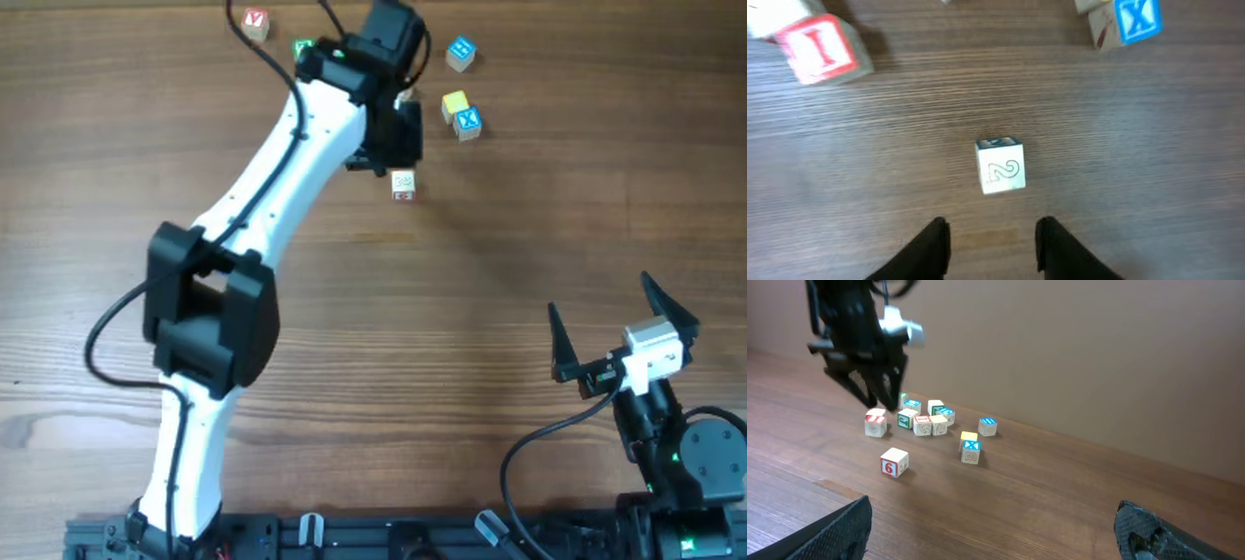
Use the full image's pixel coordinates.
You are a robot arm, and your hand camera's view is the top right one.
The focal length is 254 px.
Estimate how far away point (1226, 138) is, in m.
0.224
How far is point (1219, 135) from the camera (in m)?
0.223
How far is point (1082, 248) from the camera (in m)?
0.068
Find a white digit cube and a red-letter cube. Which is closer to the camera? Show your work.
White digit cube: at (1001, 165), depth ≈ 16.5 cm
Red-letter cube: at (821, 47), depth ≈ 13.6 cm
Comparison: 13.6 < 16.5
Answer: red-letter cube
